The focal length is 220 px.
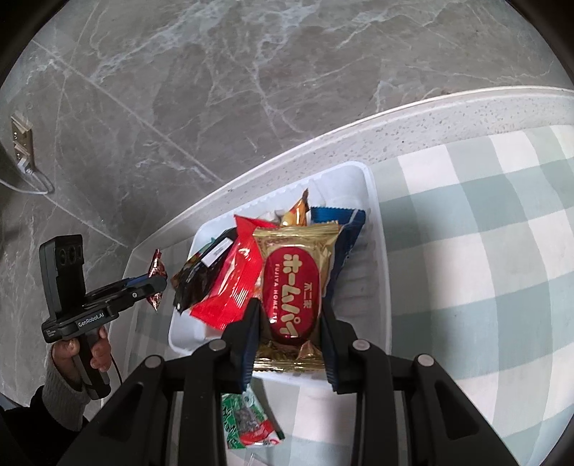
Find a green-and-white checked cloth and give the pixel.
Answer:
[484, 251]

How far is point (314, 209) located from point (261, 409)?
19.1cm

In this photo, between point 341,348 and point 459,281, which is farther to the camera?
point 459,281

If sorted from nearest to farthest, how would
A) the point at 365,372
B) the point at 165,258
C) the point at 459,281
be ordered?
the point at 365,372 → the point at 459,281 → the point at 165,258

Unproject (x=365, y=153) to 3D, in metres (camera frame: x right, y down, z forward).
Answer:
(0.076, -0.092, 0.195)

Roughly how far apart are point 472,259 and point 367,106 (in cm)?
15.7

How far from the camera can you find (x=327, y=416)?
0.134 m

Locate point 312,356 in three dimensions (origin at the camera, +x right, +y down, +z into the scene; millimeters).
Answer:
(11, 50, 91)

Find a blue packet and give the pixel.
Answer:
(344, 229)

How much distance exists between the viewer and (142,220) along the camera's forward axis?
0.387 m

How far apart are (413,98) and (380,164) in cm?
7.7

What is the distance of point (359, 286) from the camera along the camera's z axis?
0.173 metres

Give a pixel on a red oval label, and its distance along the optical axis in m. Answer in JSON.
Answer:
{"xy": [294, 290], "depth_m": 0.101}

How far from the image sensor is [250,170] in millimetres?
255

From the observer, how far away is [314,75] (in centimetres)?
14.4

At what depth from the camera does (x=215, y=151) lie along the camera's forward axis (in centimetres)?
23.2

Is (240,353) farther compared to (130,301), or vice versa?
(130,301)

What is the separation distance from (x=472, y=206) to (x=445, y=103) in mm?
95

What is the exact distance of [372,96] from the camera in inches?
5.99

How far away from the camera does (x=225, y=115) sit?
18.8 cm
